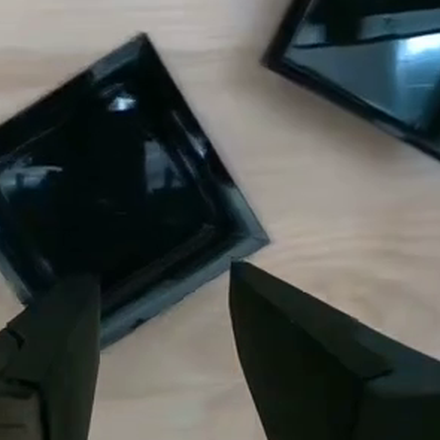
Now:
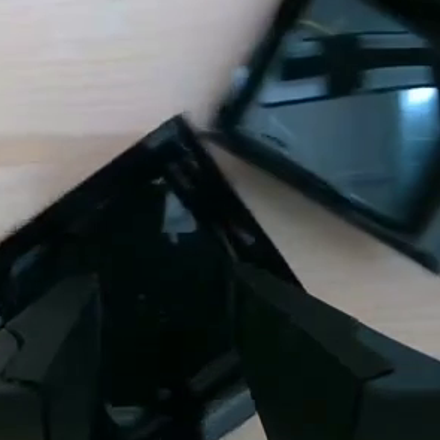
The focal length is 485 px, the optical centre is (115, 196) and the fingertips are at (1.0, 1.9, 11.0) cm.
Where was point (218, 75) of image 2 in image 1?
[264, 1]
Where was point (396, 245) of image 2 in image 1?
[422, 148]
